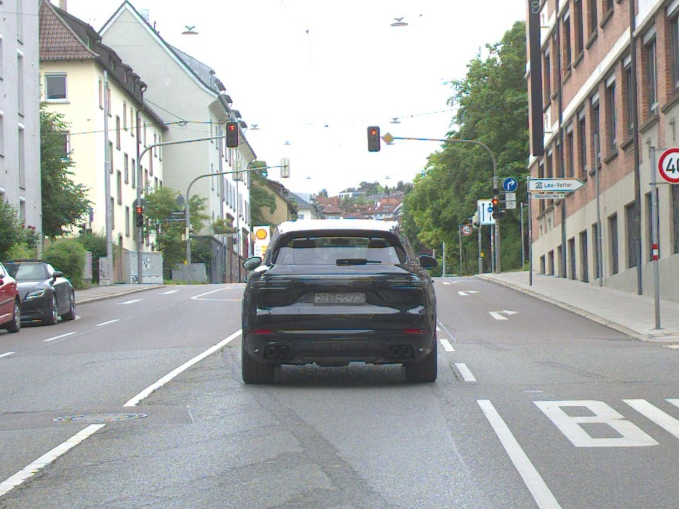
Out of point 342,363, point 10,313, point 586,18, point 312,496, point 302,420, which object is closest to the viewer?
point 312,496

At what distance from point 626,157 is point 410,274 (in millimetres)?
36209

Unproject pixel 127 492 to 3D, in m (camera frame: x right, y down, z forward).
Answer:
(-1.26, 1.40, 12.10)

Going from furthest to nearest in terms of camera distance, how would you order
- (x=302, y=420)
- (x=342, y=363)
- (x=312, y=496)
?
(x=342, y=363) > (x=302, y=420) > (x=312, y=496)

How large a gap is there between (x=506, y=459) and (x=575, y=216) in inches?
2255

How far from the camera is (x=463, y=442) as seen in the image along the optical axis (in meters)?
14.8

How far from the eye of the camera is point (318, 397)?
18.8 m

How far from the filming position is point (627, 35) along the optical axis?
177 feet

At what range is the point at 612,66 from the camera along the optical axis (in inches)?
2244

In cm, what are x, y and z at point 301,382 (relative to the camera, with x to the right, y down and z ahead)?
(-38, 128, 2052)

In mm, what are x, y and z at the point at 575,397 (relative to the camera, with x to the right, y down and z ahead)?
(2175, 1307, 18692)

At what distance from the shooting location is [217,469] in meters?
13.3

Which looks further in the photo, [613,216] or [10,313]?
[613,216]

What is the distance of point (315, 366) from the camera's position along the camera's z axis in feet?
66.3

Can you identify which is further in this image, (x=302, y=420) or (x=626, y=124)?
(x=626, y=124)

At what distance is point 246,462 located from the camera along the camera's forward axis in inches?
539

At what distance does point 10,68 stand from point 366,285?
53486 mm

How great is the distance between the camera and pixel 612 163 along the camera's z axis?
57.6 m

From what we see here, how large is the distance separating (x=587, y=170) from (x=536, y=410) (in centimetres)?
4371

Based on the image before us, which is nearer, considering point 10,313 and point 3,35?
point 10,313

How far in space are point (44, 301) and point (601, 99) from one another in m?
25.3

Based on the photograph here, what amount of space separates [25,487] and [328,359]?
24.4 ft

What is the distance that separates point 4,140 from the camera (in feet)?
228
